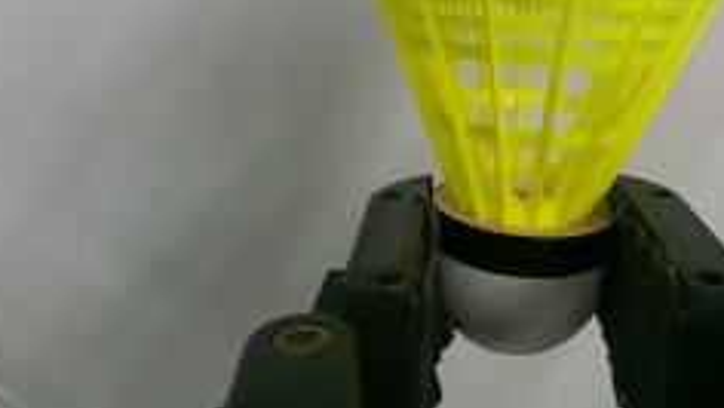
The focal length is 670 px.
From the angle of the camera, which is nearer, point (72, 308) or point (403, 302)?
point (403, 302)

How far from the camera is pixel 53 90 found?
186 mm

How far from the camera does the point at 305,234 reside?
0.604ft

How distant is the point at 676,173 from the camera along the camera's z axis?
0.180 m

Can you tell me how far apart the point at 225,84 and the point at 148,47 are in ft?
0.071

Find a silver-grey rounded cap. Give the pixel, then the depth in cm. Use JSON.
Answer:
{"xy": [523, 299], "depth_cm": 8.2}

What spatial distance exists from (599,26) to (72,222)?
16.0 centimetres

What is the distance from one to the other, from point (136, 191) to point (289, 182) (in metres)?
0.040

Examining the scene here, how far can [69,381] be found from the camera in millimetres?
187

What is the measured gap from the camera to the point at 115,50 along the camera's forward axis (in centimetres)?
18.5

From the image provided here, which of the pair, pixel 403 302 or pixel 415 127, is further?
pixel 415 127

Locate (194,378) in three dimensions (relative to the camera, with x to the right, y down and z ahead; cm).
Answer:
(-4.4, 4.7, 18.6)

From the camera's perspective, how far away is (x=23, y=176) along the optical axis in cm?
18.6

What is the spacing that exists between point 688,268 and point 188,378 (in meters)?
0.148

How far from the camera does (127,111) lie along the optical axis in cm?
18.5

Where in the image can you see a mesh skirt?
(559, 13)

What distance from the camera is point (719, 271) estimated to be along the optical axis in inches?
2.70

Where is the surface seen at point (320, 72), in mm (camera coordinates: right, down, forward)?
(-10, -35, 183)
